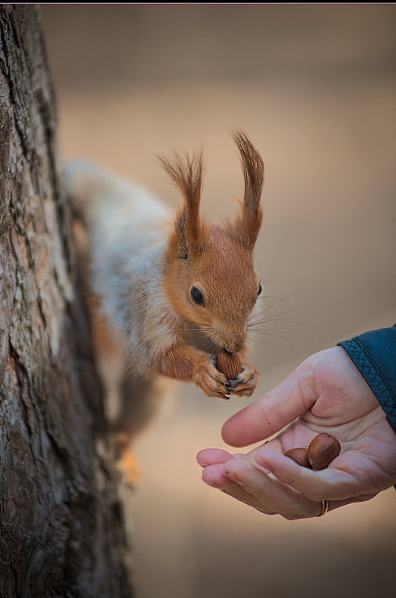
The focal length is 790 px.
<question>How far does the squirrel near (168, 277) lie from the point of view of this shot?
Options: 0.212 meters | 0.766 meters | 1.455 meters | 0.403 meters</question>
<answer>0.403 meters</answer>
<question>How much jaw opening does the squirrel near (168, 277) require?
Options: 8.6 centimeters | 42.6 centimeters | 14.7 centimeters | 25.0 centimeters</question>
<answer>8.6 centimeters</answer>
